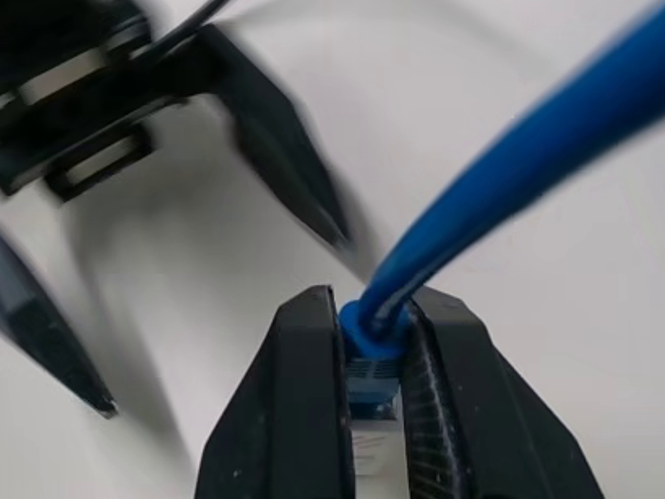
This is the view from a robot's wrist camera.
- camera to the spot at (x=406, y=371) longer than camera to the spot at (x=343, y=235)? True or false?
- False
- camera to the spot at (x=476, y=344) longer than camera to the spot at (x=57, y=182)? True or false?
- False
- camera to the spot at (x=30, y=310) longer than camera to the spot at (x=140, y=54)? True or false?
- False
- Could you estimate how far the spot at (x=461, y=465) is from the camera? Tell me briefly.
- 6.2 centimeters from the camera.
